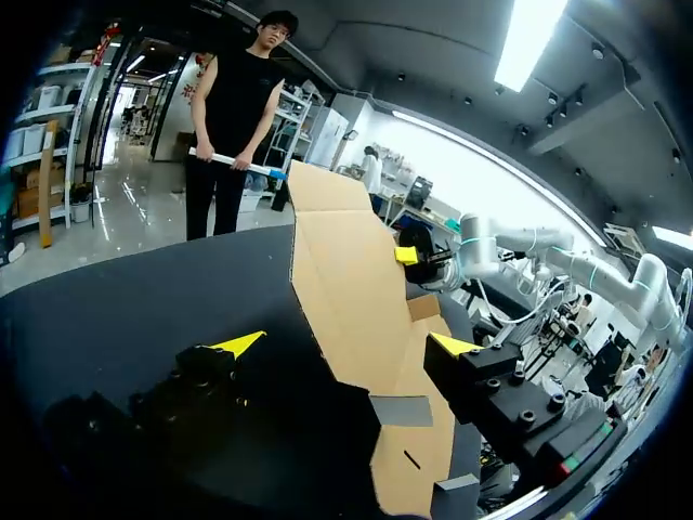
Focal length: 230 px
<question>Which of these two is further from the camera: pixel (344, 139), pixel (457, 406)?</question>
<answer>pixel (344, 139)</answer>
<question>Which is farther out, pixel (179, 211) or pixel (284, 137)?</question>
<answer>pixel (284, 137)</answer>
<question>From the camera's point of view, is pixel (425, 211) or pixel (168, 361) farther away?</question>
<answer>pixel (425, 211)</answer>
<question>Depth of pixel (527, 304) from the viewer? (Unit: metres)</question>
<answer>1.20</answer>
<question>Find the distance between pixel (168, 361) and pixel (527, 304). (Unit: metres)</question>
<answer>1.79</answer>
